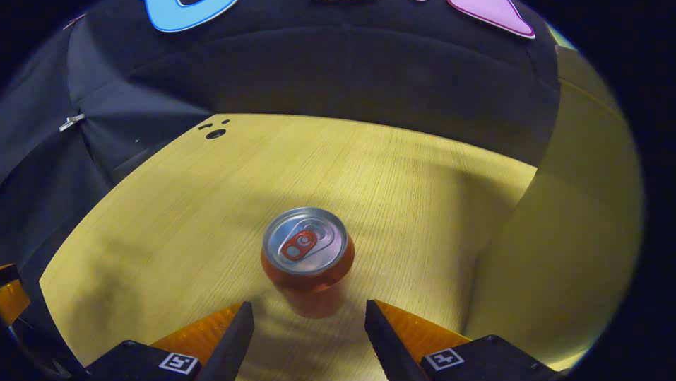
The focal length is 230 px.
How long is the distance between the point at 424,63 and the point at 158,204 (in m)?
0.539

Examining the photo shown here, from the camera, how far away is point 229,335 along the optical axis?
8.3 cm

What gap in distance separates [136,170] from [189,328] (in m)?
0.537

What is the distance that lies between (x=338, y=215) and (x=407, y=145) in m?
0.238

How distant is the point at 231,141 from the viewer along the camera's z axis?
1.510 feet

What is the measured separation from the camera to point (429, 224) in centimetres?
27.9

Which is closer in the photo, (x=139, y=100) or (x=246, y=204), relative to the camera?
(x=246, y=204)

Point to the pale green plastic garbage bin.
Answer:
[566, 233]

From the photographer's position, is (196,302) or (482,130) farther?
(482,130)

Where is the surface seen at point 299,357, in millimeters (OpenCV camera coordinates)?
(-28, 171, 151)

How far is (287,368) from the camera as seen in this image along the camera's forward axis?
141mm

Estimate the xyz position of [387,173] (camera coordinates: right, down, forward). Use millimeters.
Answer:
(80, -32, 359)

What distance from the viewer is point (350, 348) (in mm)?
160

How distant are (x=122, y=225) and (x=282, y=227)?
380 mm

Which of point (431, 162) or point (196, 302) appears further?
point (431, 162)

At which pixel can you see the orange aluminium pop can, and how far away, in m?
(307,261), 0.120 m

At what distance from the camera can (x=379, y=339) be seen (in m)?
0.098

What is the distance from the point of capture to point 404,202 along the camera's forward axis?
31.0cm

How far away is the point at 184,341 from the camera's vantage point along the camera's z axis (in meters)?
0.066
